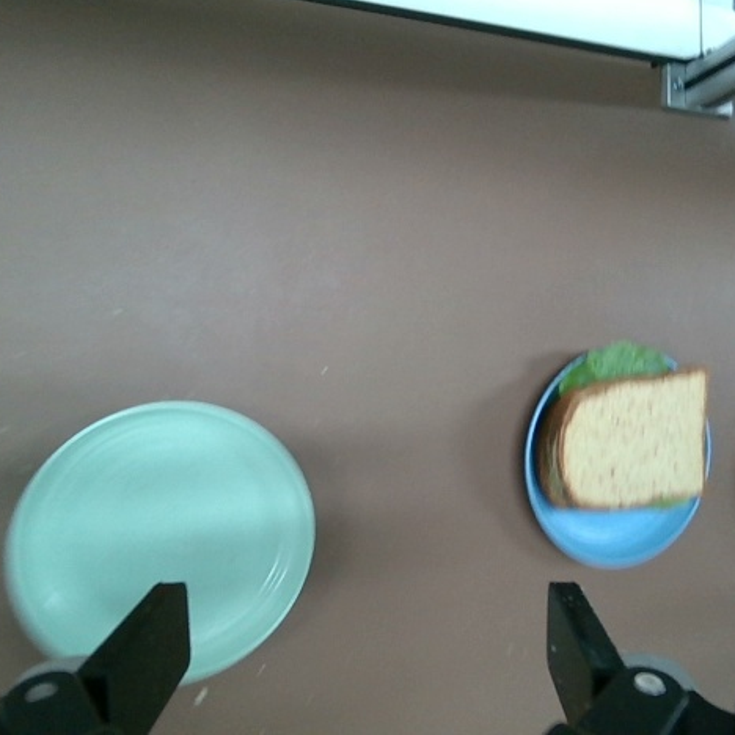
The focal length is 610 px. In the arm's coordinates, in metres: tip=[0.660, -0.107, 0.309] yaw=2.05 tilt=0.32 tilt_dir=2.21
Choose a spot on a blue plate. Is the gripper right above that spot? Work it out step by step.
Blue plate: pixel (594, 537)
Spot straight below the gripper: (267, 436)
Offset right in the image: about 0.289 m
Offset up in the image: about -0.113 m
Image right, in the arm's axes = (cos(yaw), sin(yaw)) = (cos(2.05), sin(2.05)) = (-0.461, 0.887)
Image up, in the arm's axes = (-sin(yaw), cos(yaw)) = (-0.887, -0.461)
Move = offset right * image right + offset up * image up = 0.289 * (-0.461, 0.887) + (-0.113) * (-0.887, -0.461) = (-0.033, 0.308) m
Target = tip + move = (0.660, -0.107) + (-0.033, 0.308) = (0.627, 0.201) m
Length of the move = sqrt((-0.033)^2 + 0.308^2) = 0.310 m
Lined up (within 0.02 m)? 0.310 >= 0.02, so no
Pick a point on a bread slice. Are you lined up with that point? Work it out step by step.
Bread slice: pixel (621, 443)
Spot straight below the gripper: (267, 436)
Offset right in the image: about 0.279 m
Offset up in the image: about -0.018 m
Image right, in the arm's axes = (cos(yaw), sin(yaw)) = (cos(2.05), sin(2.05)) = (-0.461, 0.887)
Image up, in the arm's axes = (-sin(yaw), cos(yaw)) = (-0.887, -0.461)
Move = offset right * image right + offset up * image up = 0.279 * (-0.461, 0.887) + (-0.018) * (-0.887, -0.461) = (-0.113, 0.256) m
Target = tip + move = (0.660, -0.107) + (-0.113, 0.256) = (0.547, 0.149) m
Length of the move = sqrt((-0.113)^2 + 0.256^2) = 0.280 m
Lined up (within 0.02 m)? 0.280 >= 0.02, so no
